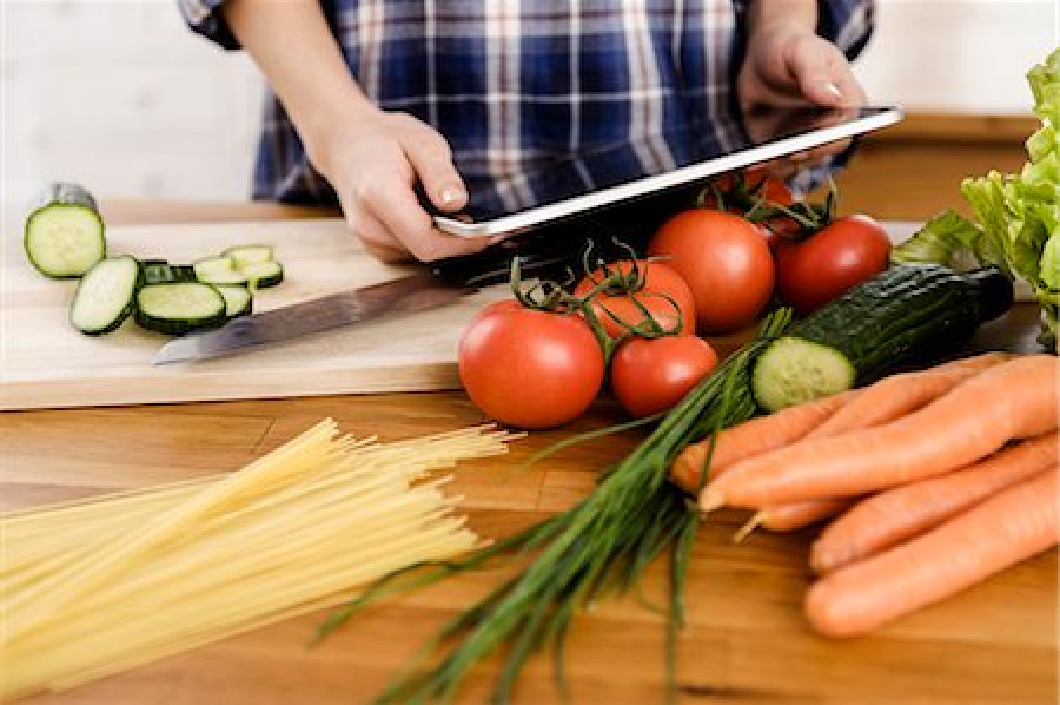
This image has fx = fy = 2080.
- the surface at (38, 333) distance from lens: 106.7cm
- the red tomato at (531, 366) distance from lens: 94.5cm
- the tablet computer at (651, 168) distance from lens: 106.9cm
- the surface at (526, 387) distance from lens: 94.9cm
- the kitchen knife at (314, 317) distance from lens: 104.9cm
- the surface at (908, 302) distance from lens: 99.1cm
